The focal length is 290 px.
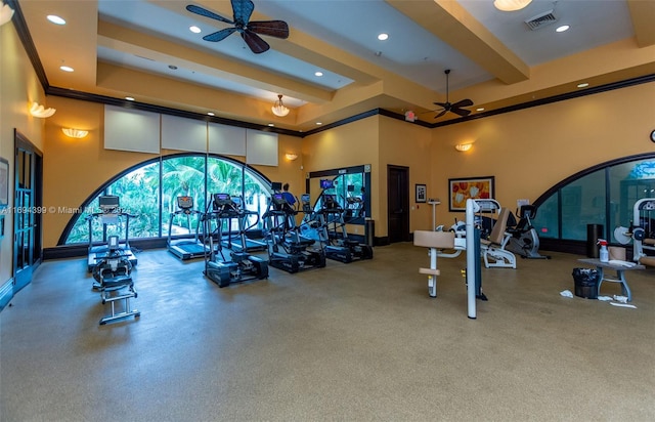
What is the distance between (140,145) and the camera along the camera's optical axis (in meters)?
8.16

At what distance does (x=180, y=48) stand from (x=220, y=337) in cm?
609

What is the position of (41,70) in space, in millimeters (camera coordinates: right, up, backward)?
(-5795, 2851, -5918)

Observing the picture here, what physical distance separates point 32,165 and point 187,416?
638 centimetres

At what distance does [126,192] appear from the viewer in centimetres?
818

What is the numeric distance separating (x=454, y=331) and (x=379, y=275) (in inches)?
94.0

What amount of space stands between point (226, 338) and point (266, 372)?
787 mm

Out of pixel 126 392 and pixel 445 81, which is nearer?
pixel 126 392

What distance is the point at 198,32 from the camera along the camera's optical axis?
567 centimetres

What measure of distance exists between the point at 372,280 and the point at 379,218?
3.99 metres

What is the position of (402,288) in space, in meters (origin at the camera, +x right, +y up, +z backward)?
(1.18, -1.21, -4.58)

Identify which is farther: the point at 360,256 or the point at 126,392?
the point at 360,256

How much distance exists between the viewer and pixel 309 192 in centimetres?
1130

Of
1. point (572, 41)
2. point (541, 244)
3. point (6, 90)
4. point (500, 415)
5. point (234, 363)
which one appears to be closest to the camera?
point (500, 415)

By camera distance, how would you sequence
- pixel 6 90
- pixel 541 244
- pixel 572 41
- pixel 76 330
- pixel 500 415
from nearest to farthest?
1. pixel 500 415
2. pixel 76 330
3. pixel 6 90
4. pixel 572 41
5. pixel 541 244

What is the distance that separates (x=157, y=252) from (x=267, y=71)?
18.4 ft

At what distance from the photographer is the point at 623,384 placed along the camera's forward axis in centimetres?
216

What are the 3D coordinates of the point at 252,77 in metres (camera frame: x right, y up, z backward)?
(-1.88, 3.33, -7.29)

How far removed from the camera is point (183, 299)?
409cm

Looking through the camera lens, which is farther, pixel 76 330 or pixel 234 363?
pixel 76 330

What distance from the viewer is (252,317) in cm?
347

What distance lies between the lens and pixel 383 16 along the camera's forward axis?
5.36m

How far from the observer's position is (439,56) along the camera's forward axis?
6914 mm
